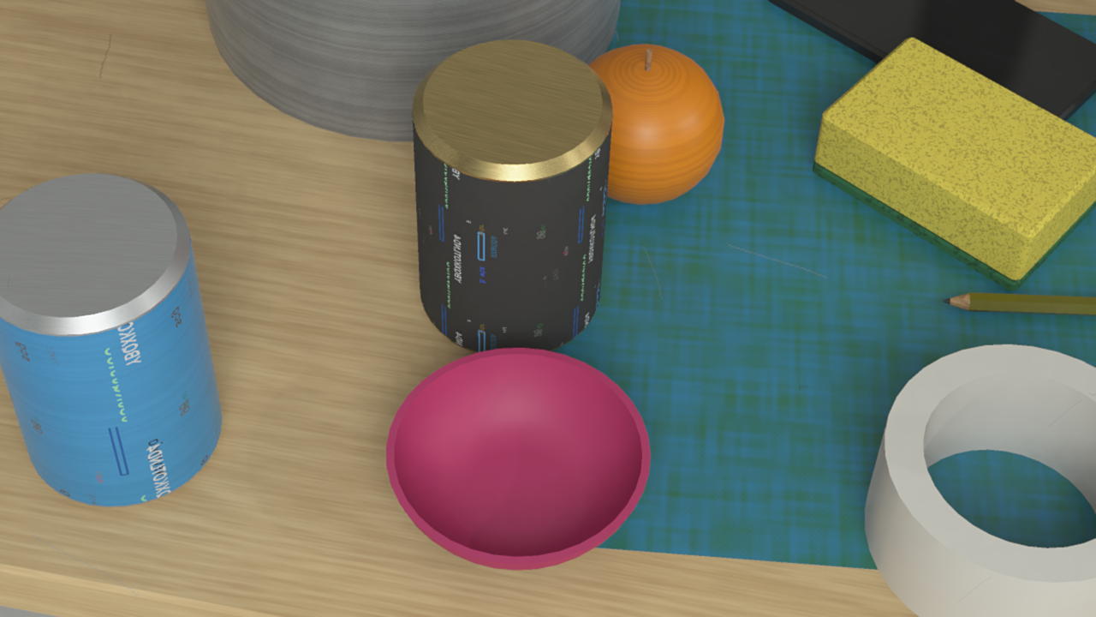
How far is the bowl at (518, 458) from me, looking through this camera? Answer in millimeters.
Answer:
728 mm
The can at (511, 194) — depth? Answer in millimeters.
Answer:
686 mm
How far away from the viewer does the sponge at (959, 162) sit? Answer in millimeters.
Answer:
789 mm
Figure out whether pixel (1056, 111) or pixel (920, 398) is nearer the camera.
Answer:
Pixel (920, 398)
Let me know the depth of pixel (574, 422). Answer in millimeters.
Answer:
731 mm
